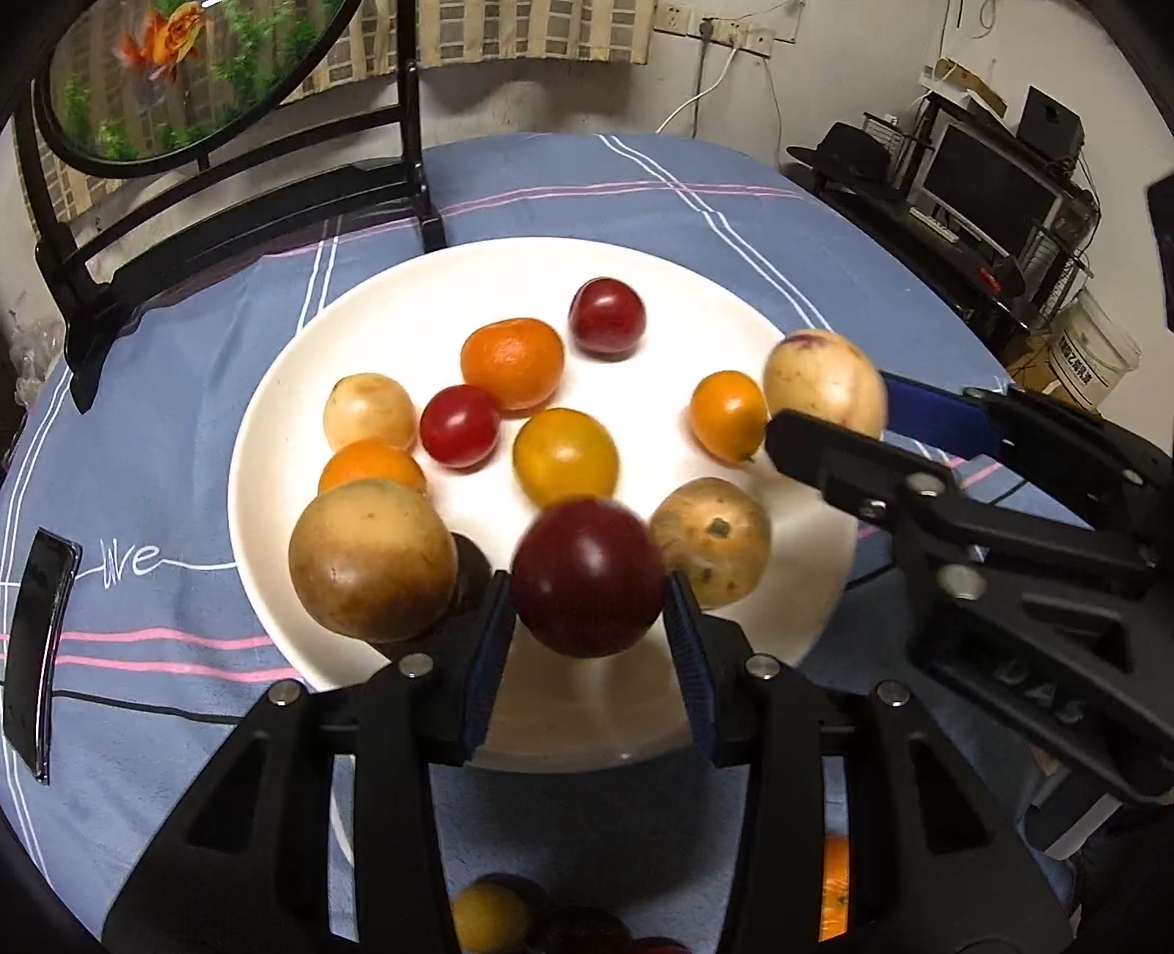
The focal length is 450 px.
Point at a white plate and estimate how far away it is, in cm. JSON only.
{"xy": [564, 713], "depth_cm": 11.9}
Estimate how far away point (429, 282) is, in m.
0.22
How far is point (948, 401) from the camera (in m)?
0.10
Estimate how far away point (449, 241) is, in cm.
29.2
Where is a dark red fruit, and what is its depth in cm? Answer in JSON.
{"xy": [588, 571], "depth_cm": 9.8}
